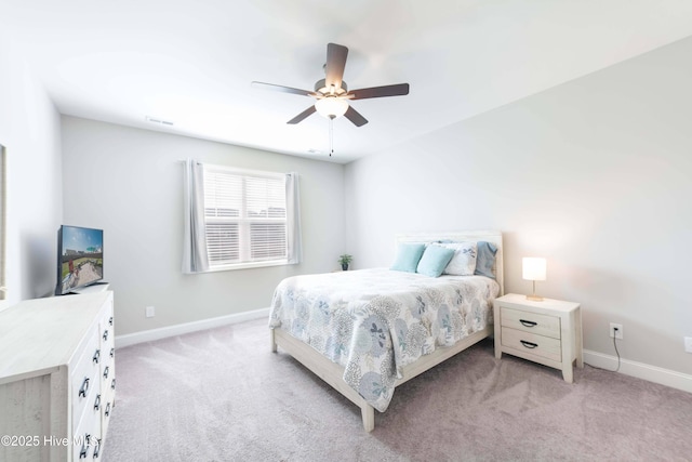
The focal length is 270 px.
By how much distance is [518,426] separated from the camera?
167 cm

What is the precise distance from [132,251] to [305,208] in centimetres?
246

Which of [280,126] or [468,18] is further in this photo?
[280,126]

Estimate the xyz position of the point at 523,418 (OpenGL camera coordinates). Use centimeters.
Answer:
(116, -122, -175)

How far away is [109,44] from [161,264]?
7.83ft

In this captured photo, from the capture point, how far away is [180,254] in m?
3.51

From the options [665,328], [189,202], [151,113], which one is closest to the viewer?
[665,328]

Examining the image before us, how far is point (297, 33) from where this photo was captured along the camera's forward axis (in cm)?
180

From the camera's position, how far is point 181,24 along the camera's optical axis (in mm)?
1716

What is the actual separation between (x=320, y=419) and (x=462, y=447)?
88cm

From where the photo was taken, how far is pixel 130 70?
2.17 m

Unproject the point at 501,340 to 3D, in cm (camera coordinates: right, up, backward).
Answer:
(148, -104, -254)

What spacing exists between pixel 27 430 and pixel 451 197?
3.74m

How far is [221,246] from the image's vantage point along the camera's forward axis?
3.85 m

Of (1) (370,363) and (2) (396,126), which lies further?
(2) (396,126)

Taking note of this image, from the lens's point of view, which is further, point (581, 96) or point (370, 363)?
point (581, 96)

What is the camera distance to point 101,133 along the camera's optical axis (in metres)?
3.05

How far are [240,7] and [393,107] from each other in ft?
5.72

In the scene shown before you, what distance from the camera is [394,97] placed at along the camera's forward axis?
8.84ft

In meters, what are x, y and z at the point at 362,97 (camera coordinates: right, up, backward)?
(0.13, 1.00, -2.00)

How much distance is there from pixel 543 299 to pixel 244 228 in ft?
12.5

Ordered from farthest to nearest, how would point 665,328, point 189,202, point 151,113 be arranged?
1. point 189,202
2. point 151,113
3. point 665,328

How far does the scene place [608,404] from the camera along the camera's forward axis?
6.13 feet
